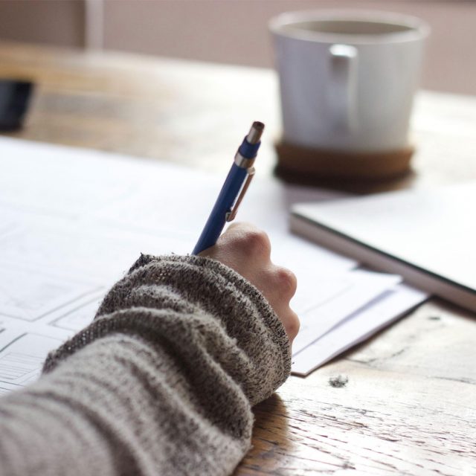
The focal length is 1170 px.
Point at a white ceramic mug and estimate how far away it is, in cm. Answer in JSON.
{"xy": [348, 77], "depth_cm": 77.4}
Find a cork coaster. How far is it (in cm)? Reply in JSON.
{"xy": [341, 163], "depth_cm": 81.3}
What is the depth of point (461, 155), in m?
0.89
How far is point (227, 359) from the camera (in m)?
0.47
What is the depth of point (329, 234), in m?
0.68
